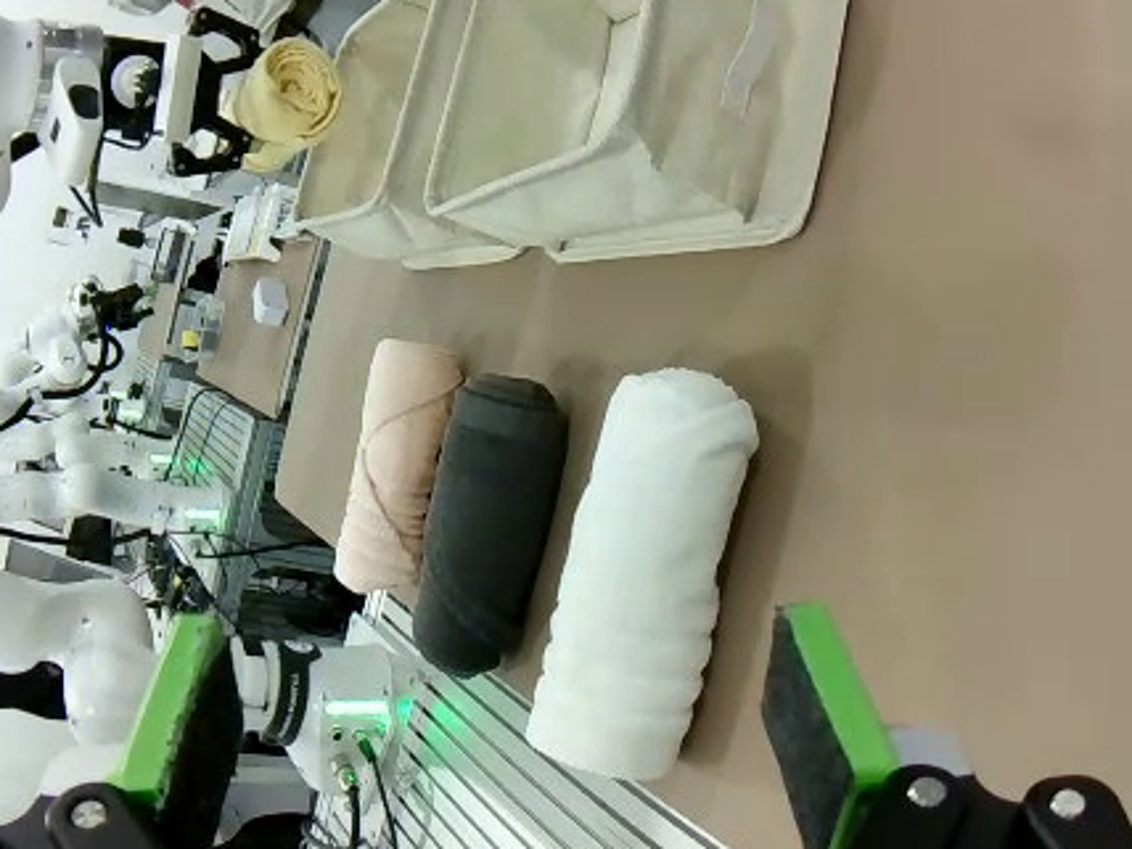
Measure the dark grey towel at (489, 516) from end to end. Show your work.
True size ≈ 20.7 cm
Edges: (456, 672), (519, 379)
Size in the image = sqrt((519 - 456)^2 + (672 - 379)^2) = 300 px
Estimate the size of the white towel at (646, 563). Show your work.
True size ≈ 21.2 cm
Edges: (599, 774), (691, 371)
Size in the image = sqrt((691 - 599)^2 + (774 - 371)^2) = 413 px
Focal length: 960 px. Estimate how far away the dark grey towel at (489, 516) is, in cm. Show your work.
Distance from the camera = focal length * true size / size in the image = 960 * 20.7 / 300 = 66.2 cm
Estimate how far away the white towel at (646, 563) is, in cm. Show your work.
Distance from the camera = focal length * true size / size in the image = 960 * 21.2 / 413 = 49.3 cm
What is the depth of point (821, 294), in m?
0.494
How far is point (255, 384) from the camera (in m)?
2.216
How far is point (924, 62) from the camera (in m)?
0.458
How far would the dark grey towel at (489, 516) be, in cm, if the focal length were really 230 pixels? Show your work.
Distance from the camera = focal length * true size / size in the image = 230 * 20.7 / 300 = 15.9 cm
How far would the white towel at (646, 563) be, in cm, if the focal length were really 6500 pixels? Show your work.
Distance from the camera = focal length * true size / size in the image = 6500 * 21.2 / 413 = 333.7 cm
